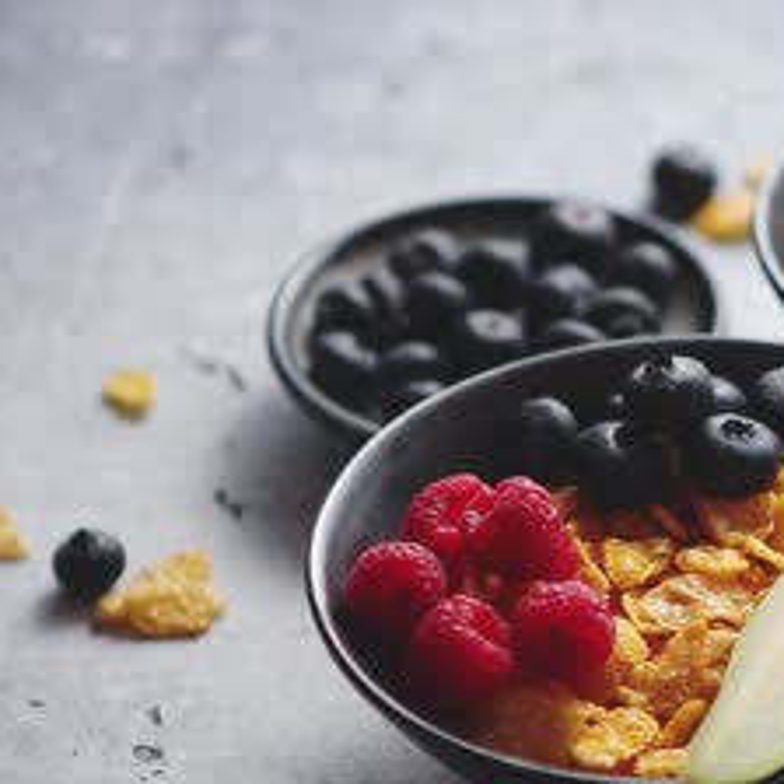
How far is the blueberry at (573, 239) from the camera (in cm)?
66.3
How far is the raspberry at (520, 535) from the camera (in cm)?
50.4
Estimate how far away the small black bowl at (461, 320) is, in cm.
66.2
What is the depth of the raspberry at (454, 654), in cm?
48.6
